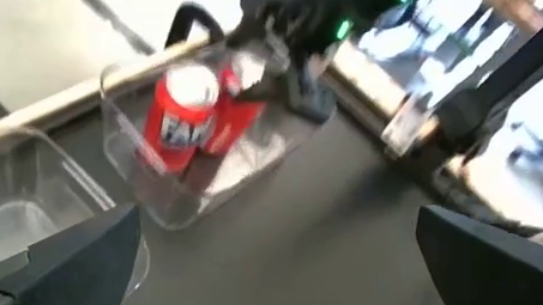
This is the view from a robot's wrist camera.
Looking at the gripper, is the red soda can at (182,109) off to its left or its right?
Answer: left
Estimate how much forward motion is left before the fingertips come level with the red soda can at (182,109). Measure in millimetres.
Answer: approximately 274 mm
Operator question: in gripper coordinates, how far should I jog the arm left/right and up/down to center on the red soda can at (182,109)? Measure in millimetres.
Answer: 70 mm to the left; 31 mm down
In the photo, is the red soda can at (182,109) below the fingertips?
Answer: no
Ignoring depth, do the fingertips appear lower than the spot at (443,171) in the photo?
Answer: yes
